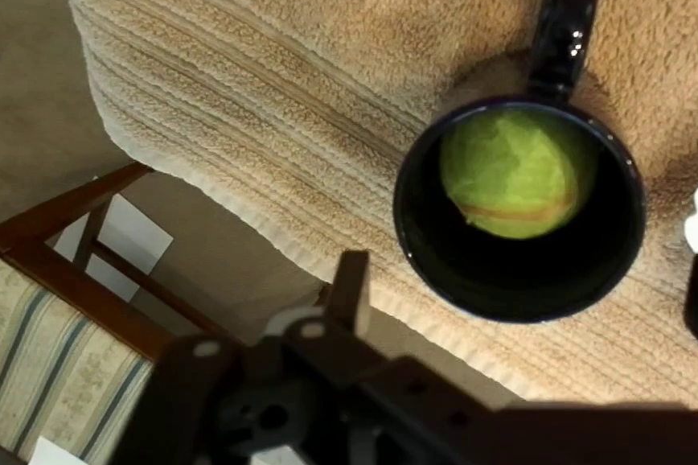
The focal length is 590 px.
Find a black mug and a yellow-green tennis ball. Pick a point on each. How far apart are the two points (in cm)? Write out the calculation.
Black mug: pixel (530, 285), depth ≈ 21.6 cm
Yellow-green tennis ball: pixel (511, 176), depth ≈ 20.7 cm
Difference across the image ≈ 4.1 cm
Depth difference = 21.6 - 20.7 = 0.9 cm
Straight-line distance = √(difference across the image² + depth difference²) = √(4.1² + 0.9²) = 4.2 cm
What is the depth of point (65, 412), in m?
0.999
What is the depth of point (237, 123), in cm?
30.6
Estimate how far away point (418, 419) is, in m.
0.084
